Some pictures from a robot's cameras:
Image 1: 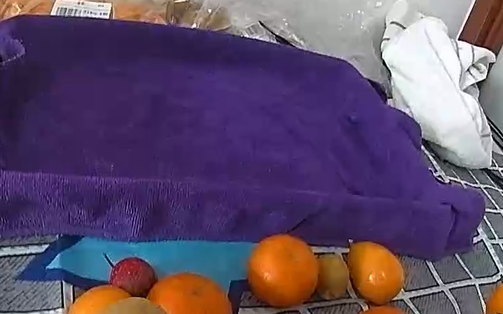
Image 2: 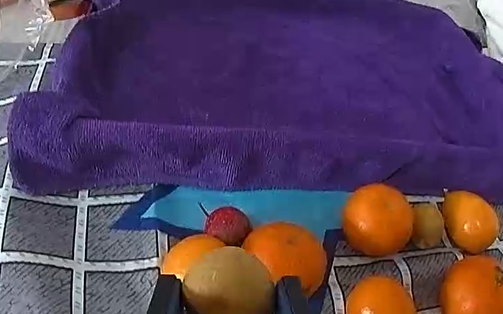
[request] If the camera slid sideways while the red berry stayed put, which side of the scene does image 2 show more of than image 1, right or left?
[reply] left
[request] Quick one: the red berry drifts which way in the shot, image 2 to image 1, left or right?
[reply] left
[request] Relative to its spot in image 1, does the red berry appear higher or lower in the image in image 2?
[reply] higher
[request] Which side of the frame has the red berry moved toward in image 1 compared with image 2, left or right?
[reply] left
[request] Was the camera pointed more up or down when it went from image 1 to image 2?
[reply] down
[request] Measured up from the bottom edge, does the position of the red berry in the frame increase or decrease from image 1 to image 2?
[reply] increase
